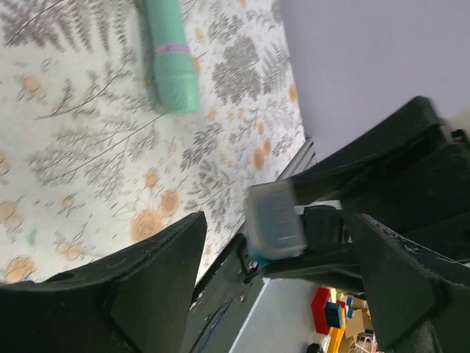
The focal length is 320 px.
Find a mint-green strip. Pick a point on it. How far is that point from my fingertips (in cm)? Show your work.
Where the fingertips would meet: pixel (278, 219), depth ≈ 14.9 cm
Mint-green strip: pixel (167, 55), depth ≈ 32.0 cm
Forward = object depth - fingertip depth = 32.0 - 14.9 = 17.1 cm
Right of the fingertips ≈ -11.6 cm
Down from the fingertips ≈ -14.5 cm
Straight-line distance = √(forward² + right² + down²) = √(17.1² + (-11.6)² + (-14.5)²) = 25.2 cm
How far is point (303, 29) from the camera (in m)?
0.680
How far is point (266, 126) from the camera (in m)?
0.582
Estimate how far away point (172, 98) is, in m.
0.327
